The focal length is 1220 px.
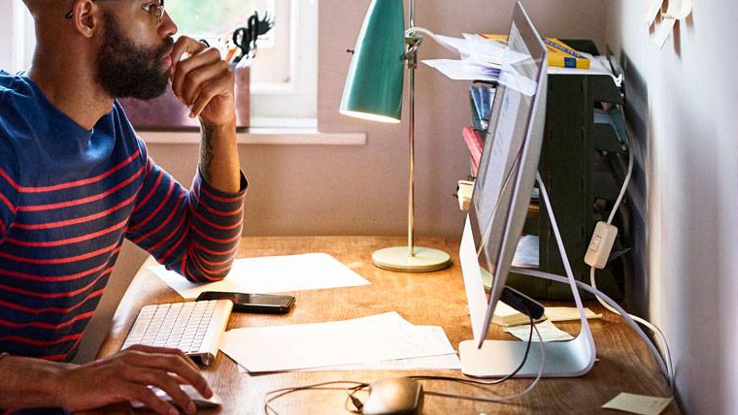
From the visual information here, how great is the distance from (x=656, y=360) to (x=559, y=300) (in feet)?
0.92

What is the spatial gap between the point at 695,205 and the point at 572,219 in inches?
16.7

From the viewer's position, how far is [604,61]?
6.89 feet

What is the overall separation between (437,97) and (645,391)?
3.56 ft

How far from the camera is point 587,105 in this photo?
5.97 feet

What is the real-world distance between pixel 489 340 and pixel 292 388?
325 millimetres

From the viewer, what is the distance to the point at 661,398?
4.81 feet

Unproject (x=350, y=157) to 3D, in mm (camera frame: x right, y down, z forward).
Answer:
(-39, -102, 2476)

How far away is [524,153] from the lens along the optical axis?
126 centimetres

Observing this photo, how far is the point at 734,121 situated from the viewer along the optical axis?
1.22m

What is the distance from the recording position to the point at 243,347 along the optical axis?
5.40ft

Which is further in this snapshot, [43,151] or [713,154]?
[43,151]

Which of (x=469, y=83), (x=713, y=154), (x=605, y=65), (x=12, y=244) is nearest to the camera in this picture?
(x=713, y=154)

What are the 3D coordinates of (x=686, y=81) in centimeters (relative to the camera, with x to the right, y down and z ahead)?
(37, -15, 149)

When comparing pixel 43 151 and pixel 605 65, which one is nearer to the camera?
pixel 43 151

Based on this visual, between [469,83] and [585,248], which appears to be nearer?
[585,248]

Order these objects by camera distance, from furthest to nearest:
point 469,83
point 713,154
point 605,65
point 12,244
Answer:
point 469,83 → point 605,65 → point 12,244 → point 713,154

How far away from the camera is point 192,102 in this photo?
1883 mm

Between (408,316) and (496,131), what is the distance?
34cm

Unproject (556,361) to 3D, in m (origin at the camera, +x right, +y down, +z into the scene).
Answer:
(0.23, 0.19, 1.58)

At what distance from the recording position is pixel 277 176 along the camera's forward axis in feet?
8.10

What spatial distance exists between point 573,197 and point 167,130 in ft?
3.18

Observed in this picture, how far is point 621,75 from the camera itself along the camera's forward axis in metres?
2.07
